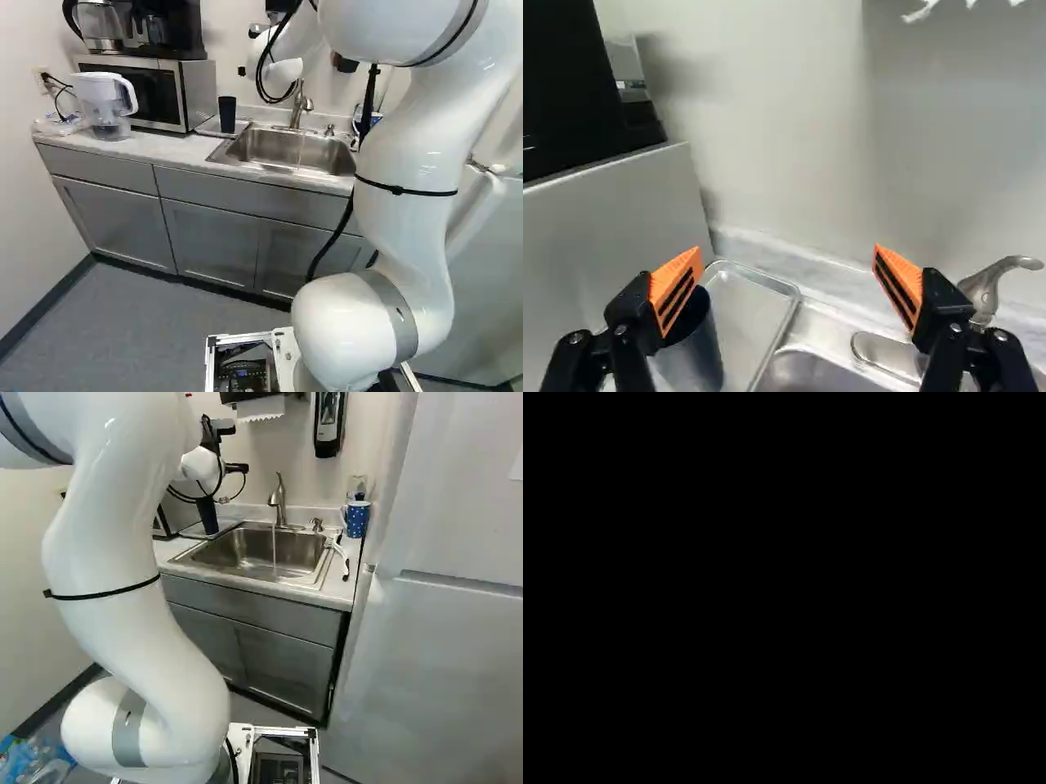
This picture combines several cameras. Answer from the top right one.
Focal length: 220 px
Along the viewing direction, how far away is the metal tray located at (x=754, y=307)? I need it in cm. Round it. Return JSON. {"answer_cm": 45}
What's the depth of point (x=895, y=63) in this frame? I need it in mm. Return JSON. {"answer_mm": 288}
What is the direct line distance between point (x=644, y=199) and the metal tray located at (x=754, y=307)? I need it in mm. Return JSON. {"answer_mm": 298}
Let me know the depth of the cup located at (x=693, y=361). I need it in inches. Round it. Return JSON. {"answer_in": 10}
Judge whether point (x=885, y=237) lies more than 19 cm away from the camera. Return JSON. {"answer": true}
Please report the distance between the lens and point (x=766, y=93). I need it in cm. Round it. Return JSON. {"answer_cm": 38}
